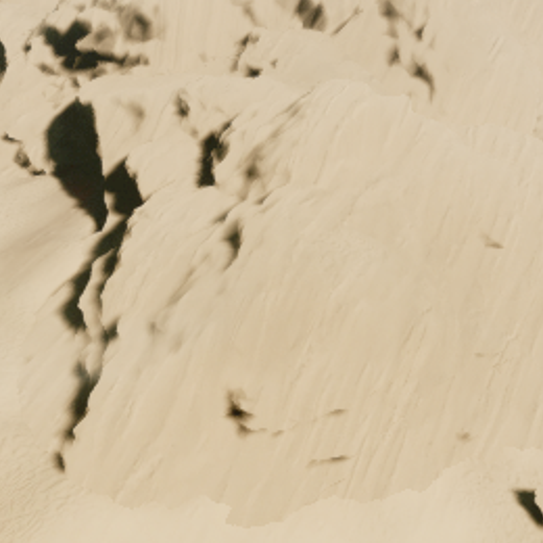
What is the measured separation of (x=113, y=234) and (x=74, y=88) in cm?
2067

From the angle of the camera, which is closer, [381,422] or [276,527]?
[276,527]

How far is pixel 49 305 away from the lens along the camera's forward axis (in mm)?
35355

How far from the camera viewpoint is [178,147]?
4108cm

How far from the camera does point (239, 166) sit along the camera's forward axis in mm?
36563

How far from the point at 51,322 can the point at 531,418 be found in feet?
91.6

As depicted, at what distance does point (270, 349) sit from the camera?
28163 millimetres

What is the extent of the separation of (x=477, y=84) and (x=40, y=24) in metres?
35.1

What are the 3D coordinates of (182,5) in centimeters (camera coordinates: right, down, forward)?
(-607, -1812, 4858)

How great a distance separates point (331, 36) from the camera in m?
51.4

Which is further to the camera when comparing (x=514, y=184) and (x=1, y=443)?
(x=514, y=184)

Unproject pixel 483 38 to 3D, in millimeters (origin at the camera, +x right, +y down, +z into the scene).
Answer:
(15603, -16764, 50644)

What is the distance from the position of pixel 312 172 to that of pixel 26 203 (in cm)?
2254

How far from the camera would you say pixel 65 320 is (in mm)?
33874

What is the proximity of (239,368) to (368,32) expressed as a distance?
3206 centimetres

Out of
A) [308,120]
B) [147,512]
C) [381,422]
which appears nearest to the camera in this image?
[147,512]

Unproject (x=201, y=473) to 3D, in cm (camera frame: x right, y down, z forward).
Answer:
(-297, 870, 2787)

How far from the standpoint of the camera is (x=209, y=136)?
4136 cm

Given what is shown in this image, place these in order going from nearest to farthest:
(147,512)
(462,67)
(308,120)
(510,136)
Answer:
(147,512), (308,120), (510,136), (462,67)

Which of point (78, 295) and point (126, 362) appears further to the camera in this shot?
point (78, 295)

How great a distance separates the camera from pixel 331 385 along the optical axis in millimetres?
27685

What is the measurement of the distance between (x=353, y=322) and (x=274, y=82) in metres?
20.1

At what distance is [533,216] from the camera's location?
1612 inches
